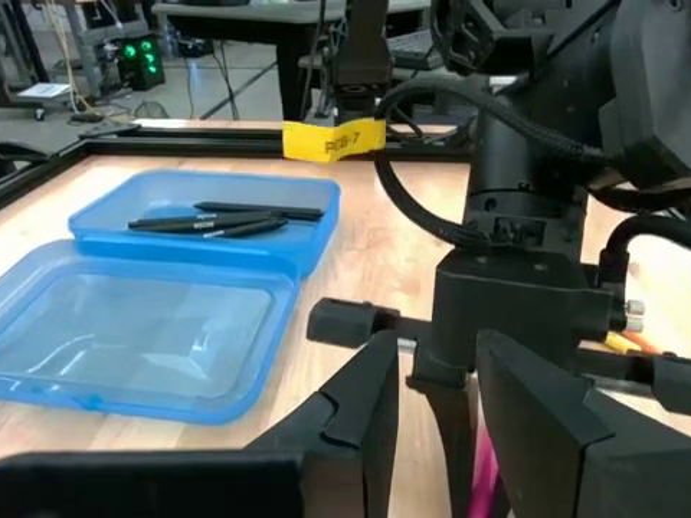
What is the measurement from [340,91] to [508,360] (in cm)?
56.2

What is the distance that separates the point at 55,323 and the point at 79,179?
293mm

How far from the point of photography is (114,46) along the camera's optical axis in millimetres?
3961

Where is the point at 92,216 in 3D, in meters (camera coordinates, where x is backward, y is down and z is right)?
(-0.427, -0.037, -0.219)

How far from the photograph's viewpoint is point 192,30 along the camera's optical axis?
3.573ft

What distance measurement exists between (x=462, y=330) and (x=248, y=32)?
103.0 centimetres

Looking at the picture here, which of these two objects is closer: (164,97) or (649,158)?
(649,158)

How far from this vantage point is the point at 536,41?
168 mm

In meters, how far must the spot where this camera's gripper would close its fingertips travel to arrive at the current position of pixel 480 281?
0.056

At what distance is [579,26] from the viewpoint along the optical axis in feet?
0.495

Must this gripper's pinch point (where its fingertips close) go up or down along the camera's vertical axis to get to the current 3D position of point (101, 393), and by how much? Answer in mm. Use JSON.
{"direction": "down", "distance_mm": 60}

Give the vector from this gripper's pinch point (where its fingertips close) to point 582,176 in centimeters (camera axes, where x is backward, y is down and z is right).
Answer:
(-6.0, -5.2, 6.9)

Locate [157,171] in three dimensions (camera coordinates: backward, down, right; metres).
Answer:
(-0.516, -0.093, -0.198)

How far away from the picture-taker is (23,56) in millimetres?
3772

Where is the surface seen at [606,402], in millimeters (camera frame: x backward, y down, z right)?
(-66, 21, 39)

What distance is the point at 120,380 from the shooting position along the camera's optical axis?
0.988ft

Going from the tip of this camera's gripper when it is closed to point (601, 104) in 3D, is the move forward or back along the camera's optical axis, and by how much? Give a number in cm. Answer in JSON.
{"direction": "forward", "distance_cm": 3.4}

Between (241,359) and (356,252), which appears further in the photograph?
(356,252)

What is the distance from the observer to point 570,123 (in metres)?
0.157

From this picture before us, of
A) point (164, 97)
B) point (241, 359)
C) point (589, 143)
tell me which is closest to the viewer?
point (589, 143)

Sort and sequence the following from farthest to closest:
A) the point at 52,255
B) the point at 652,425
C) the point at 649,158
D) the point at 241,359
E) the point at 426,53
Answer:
the point at 426,53
the point at 52,255
the point at 241,359
the point at 649,158
the point at 652,425

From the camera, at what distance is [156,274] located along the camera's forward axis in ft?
1.274

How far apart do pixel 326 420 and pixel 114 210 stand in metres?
0.449

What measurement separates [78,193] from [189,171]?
0.436 feet

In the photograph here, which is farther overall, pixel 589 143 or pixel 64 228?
pixel 64 228

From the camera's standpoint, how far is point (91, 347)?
0.326 meters

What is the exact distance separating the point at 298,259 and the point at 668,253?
0.334m
